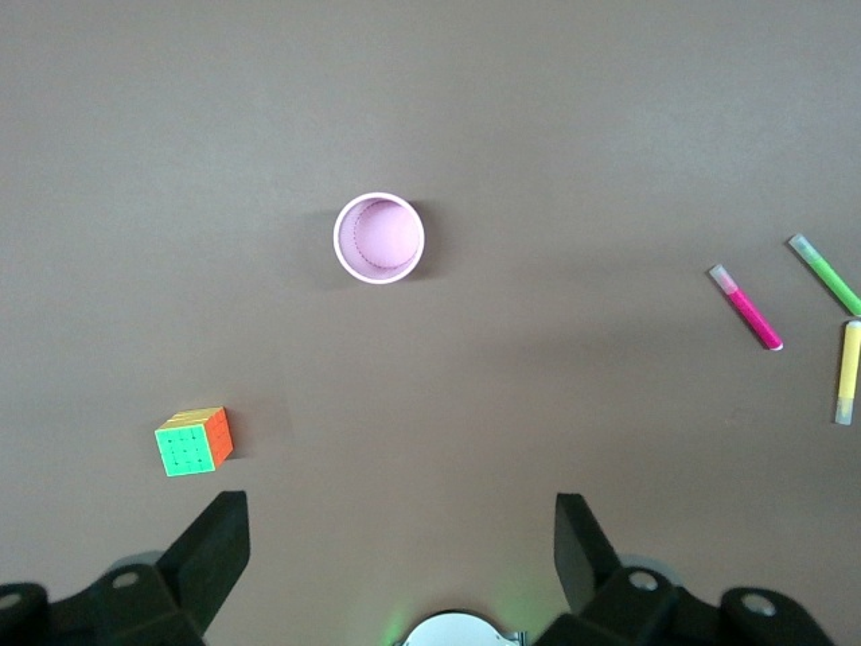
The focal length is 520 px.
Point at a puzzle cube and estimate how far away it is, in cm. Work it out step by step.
Pixel: (193, 440)
Endpoints: (187, 410), (200, 471)
Size in pixels = √((200 − 187)² + (471 − 410)²) = 62 px
Physical size ≈ 7.7 cm
Depth = focal length × physical size ÷ size in pixels = 520 × 7.7 ÷ 62 = 64.6 cm
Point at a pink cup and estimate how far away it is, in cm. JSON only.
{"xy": [378, 228], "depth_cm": 60.5}
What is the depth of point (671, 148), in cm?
58.8
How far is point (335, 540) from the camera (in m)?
0.69
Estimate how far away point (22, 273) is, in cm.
62.5
